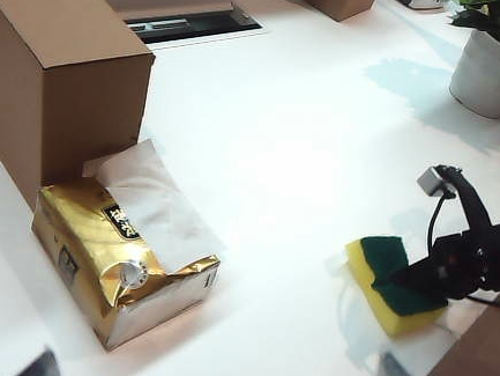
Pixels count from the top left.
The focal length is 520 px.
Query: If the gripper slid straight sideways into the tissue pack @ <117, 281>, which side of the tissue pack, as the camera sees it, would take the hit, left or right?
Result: right
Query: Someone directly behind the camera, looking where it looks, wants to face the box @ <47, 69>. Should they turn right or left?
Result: left
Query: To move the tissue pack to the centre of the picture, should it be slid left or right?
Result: right
